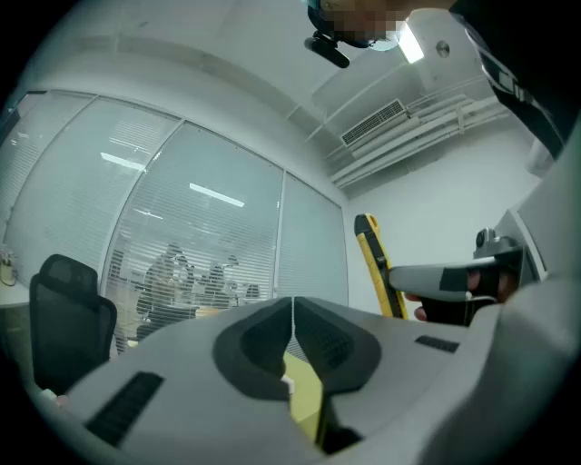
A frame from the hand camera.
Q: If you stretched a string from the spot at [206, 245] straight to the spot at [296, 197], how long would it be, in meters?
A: Approximately 0.952 meters.
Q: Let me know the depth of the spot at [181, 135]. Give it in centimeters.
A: I'd say 76.2 centimeters.
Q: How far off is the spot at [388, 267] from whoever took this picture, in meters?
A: Close to 0.131 meters.
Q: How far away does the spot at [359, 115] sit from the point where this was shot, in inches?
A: The depth is 62.7 inches.
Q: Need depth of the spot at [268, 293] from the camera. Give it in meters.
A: It's 0.929 meters away.
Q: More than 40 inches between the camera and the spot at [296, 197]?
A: Yes.
